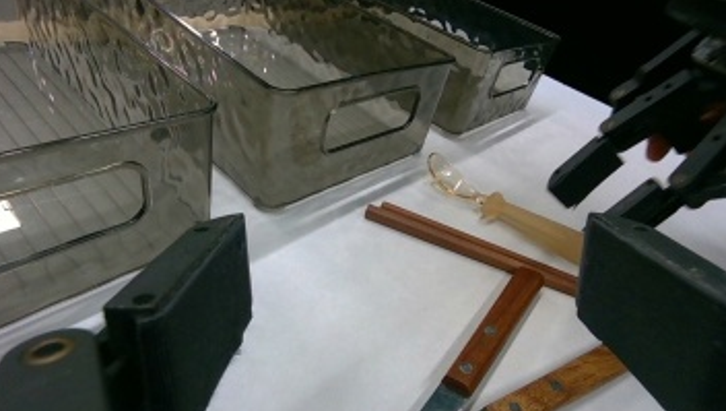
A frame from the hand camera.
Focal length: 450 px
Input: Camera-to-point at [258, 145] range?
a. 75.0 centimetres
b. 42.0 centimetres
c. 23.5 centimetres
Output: c.
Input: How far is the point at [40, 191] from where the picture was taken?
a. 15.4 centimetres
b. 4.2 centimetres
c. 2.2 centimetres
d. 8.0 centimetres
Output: a.
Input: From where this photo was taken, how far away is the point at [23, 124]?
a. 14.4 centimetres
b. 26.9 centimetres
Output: b.
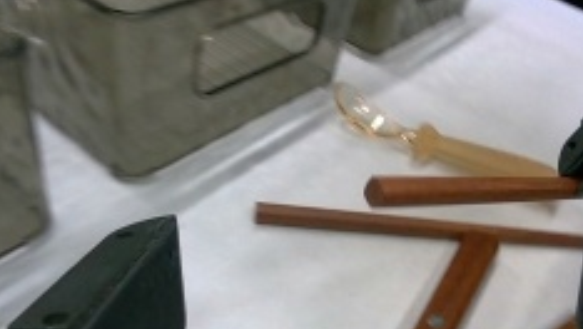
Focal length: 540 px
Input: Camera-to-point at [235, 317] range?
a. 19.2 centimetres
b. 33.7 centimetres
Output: a.
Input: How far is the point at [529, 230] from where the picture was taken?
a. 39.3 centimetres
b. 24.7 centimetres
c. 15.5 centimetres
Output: b.
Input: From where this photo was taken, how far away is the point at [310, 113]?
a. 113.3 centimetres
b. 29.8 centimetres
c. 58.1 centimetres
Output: b.
